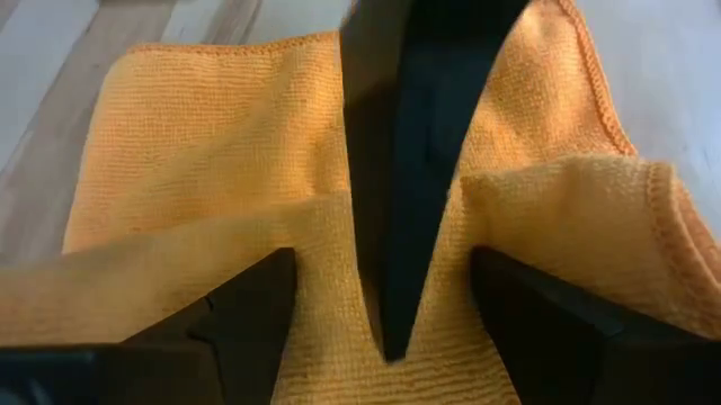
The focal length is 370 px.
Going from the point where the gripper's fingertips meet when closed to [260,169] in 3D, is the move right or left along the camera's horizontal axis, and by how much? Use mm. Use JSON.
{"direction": "left", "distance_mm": 45}

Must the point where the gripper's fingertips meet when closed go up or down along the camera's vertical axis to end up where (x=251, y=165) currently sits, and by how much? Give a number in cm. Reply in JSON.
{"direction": "up", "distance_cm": 3.2}

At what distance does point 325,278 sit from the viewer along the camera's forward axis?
107 millimetres

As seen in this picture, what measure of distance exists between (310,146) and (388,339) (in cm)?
8.1

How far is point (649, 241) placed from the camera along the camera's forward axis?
0.252ft

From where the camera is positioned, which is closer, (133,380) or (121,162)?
(133,380)

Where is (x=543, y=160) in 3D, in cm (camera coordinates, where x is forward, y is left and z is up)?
(12.3, -6.2, 1.5)

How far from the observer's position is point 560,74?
13.0cm

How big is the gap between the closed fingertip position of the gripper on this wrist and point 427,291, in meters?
0.012

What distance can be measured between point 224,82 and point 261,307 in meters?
0.103

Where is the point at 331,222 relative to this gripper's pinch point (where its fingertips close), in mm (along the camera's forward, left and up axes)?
(3, 19, 13)

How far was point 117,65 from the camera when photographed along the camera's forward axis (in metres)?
0.147

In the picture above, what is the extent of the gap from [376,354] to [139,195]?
99 millimetres

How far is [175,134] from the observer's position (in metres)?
0.138

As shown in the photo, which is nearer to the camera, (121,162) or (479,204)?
(479,204)

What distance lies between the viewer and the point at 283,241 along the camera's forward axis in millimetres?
112

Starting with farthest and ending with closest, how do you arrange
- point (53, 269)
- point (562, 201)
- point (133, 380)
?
point (53, 269) → point (562, 201) → point (133, 380)

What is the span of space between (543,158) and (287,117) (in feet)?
0.297

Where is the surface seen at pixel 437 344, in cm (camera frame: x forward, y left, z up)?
(10.0, -2.1, -3.9)

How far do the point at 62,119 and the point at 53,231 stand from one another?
53 millimetres

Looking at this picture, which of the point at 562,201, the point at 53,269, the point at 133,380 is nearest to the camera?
the point at 133,380

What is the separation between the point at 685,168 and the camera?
4.88 inches

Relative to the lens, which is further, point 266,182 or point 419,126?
point 266,182

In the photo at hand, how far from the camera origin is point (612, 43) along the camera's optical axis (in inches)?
5.77

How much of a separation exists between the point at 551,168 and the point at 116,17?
0.208 m

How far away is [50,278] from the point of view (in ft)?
0.376

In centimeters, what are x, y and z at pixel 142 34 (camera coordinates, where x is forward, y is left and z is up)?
(17.3, 10.4, 8.1)
